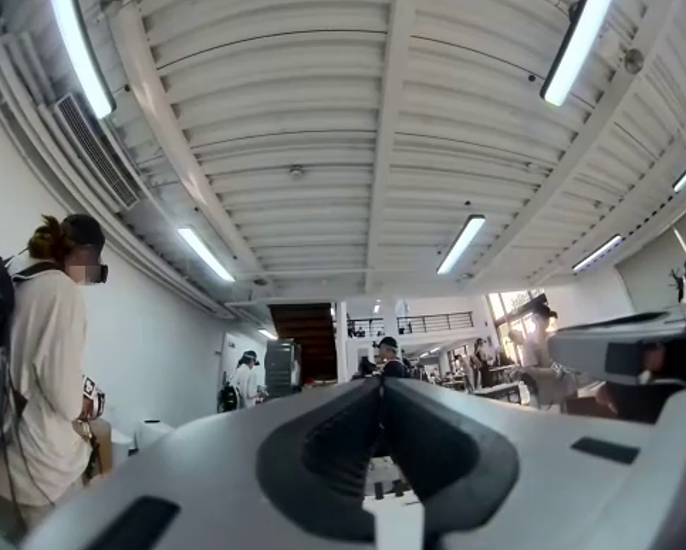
For this image, determine the depth of the surface at x=524, y=238. Report lengths in meters.
Answer: 2.47
Depth reading at the surface at x=209, y=111? Report lengths in meters.
Answer: 1.27
I want to know how far the surface at x=306, y=172 is from the camera. Report lengths in meters.
Answer: 1.80
